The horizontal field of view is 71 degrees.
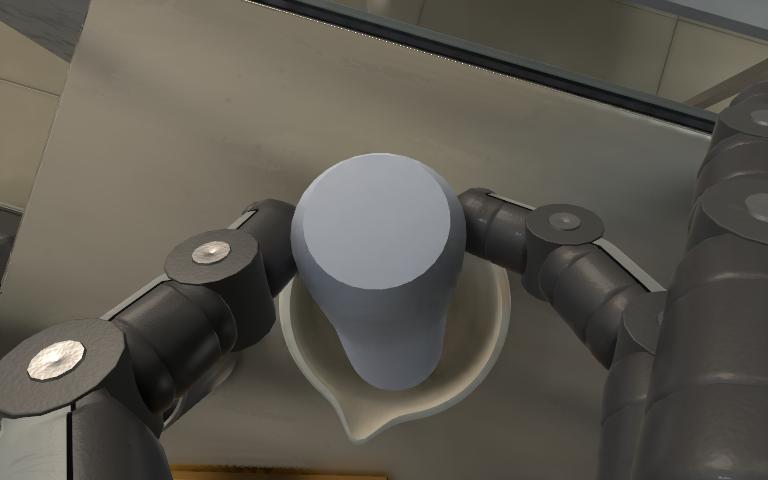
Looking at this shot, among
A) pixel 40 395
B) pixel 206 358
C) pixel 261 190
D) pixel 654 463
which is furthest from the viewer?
pixel 261 190

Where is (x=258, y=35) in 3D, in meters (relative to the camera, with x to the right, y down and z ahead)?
(-0.105, -0.171, 0.450)

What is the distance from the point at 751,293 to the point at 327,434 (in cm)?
42.0

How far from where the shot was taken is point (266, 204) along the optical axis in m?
0.13

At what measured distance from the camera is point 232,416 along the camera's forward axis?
440 millimetres

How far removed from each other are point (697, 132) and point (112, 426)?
0.49 metres

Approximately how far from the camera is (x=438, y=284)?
0.12 m

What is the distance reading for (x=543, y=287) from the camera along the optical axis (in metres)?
0.11

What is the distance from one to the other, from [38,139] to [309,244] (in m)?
1.46

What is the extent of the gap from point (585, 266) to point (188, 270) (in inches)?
3.05

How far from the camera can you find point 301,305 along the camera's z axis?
13.77 inches

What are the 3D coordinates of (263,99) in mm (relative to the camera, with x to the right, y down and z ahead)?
(-100, -117, 448)

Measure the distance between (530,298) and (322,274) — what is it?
35.8 cm

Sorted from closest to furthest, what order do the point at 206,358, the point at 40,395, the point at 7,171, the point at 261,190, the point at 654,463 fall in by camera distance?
1. the point at 654,463
2. the point at 40,395
3. the point at 206,358
4. the point at 261,190
5. the point at 7,171

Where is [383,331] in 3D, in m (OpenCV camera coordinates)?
(0.000, 0.022, 0.128)

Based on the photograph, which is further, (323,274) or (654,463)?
(323,274)

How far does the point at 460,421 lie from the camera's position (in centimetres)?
44.0

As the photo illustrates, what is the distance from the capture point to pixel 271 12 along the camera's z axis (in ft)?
1.48

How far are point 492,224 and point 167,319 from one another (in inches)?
2.75

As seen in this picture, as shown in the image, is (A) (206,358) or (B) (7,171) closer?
(A) (206,358)

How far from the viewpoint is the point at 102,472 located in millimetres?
71

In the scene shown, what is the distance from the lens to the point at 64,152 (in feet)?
1.47
